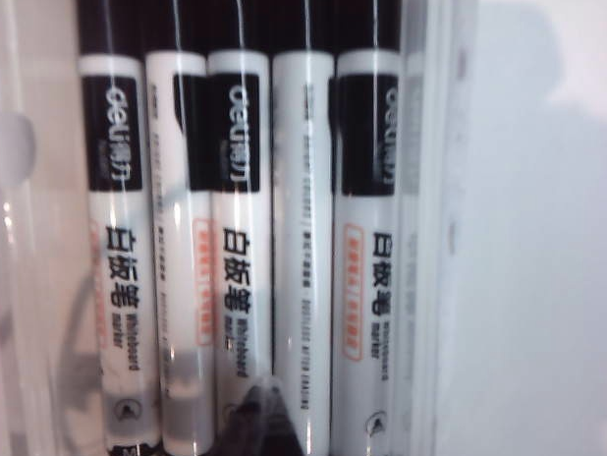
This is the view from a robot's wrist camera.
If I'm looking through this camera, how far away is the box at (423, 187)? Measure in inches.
4.2
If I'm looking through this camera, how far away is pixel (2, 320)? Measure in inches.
5.4
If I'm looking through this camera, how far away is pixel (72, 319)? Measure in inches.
5.3
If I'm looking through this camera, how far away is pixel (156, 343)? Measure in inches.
4.6
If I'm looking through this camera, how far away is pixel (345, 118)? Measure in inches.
4.0
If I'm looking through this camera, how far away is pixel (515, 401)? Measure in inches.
5.0
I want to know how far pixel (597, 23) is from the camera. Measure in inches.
4.3
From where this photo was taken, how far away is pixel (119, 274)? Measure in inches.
4.4
